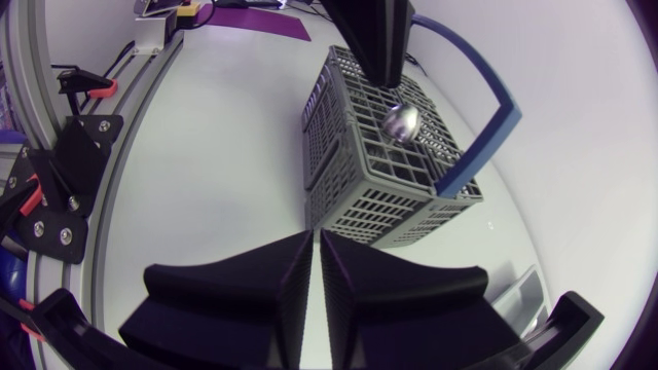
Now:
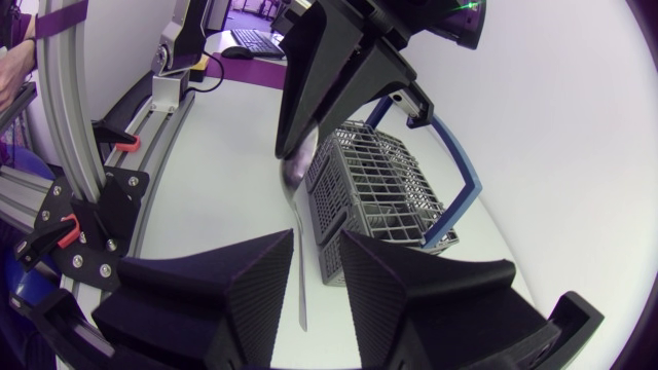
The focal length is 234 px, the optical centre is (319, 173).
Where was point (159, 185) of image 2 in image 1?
[138, 131]
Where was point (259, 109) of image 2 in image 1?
[255, 51]
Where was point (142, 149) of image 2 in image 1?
[119, 93]
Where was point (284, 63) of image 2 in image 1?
[282, 11]
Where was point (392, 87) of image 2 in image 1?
moved
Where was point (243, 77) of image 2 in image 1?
[237, 24]
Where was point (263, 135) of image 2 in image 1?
[259, 75]
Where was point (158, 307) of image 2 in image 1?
on the gripper
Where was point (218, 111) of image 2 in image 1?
[208, 54]
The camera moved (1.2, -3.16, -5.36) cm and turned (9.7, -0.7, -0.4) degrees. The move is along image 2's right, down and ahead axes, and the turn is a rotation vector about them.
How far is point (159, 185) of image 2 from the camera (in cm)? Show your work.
Match in image 1: (138, 131)
Lens distortion: too large to triangulate
Depth ≈ 28.5 cm
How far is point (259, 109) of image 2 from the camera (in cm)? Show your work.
Match in image 1: (255, 51)
Lens distortion: too large to triangulate
Depth ≈ 53.5 cm
